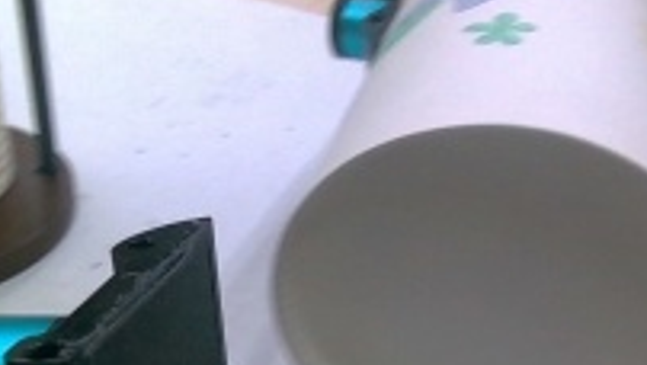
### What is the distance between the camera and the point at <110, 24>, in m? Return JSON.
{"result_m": 0.460}

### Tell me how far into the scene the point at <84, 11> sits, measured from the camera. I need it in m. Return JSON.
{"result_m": 0.475}

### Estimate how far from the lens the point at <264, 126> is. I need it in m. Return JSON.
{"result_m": 0.374}

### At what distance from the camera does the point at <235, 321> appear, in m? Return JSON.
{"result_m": 0.247}

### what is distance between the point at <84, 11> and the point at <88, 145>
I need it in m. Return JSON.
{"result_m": 0.172}

